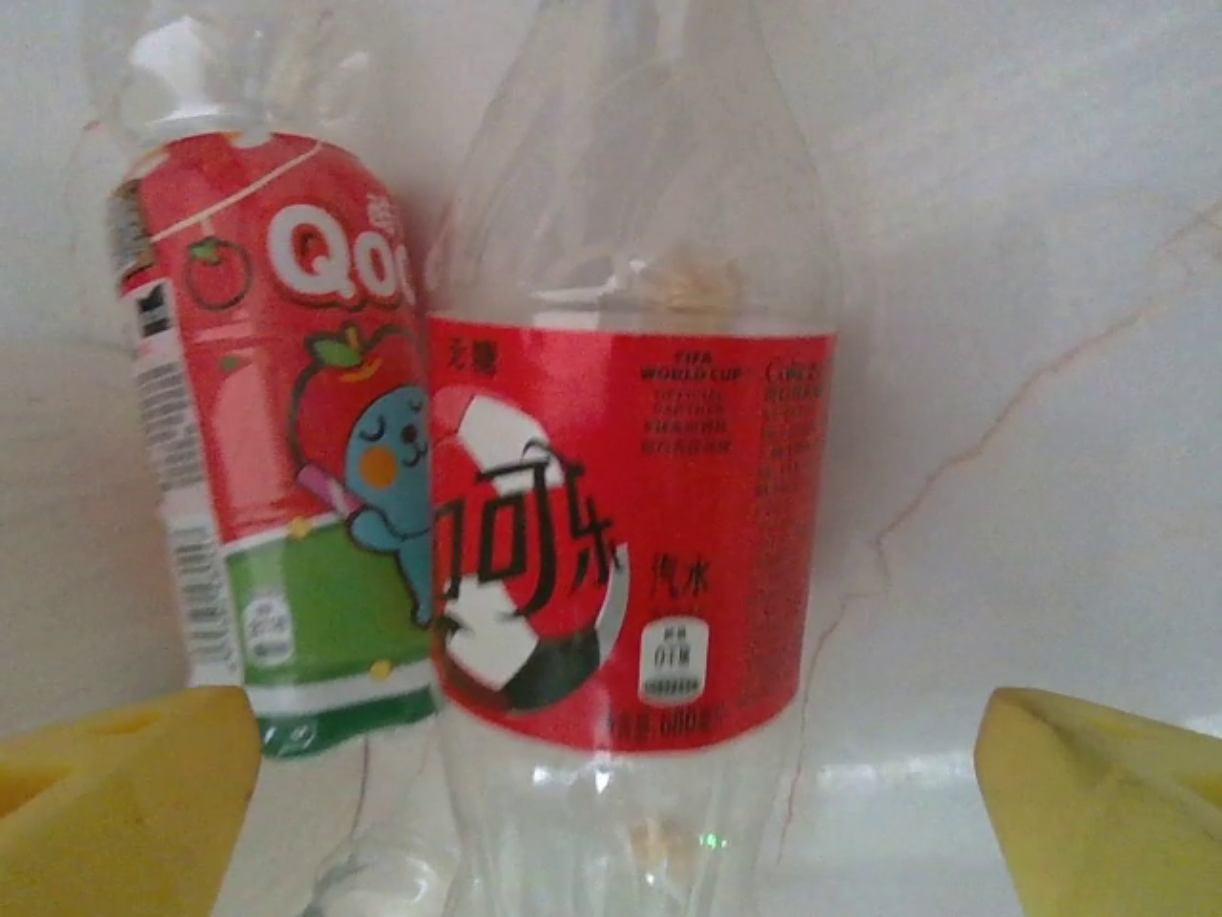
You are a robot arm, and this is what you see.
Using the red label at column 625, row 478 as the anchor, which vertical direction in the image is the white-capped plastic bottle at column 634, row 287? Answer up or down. Up.
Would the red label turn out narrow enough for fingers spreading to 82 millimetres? Yes.
